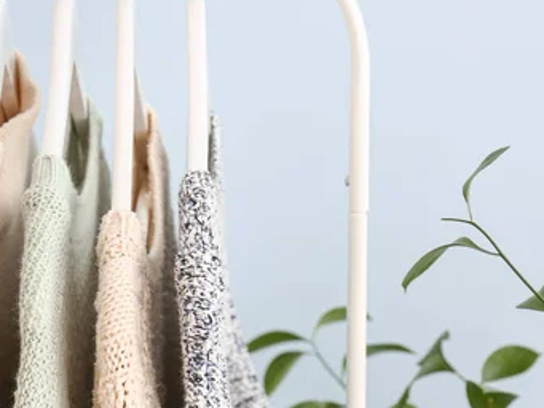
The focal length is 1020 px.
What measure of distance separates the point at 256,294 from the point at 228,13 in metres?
0.33

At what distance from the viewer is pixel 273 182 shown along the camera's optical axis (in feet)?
3.95

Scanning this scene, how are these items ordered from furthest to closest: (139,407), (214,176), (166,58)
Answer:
(166,58) > (214,176) > (139,407)

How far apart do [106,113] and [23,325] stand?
0.63 meters

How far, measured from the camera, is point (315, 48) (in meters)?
1.18

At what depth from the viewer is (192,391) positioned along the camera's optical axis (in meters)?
0.60

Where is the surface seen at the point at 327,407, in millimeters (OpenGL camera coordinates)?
(52, -191, -976)

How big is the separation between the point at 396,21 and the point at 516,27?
139 mm

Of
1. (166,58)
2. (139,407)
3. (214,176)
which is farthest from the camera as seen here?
(166,58)

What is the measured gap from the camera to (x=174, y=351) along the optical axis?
74cm

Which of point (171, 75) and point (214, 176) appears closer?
point (214, 176)

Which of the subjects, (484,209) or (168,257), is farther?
(484,209)

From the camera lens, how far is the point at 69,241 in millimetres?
666

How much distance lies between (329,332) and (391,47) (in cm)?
35

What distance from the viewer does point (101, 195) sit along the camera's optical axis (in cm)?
79

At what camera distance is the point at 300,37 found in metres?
1.18

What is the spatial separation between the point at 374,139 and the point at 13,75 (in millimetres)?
525

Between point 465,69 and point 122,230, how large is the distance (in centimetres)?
68

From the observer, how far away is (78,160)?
0.81 metres

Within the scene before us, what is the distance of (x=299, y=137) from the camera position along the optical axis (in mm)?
1196

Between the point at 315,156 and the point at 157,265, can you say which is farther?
the point at 315,156

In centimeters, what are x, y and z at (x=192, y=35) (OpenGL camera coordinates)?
(-5, 11, -67)

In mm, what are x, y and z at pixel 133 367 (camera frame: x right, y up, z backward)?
(-80, -94, -587)
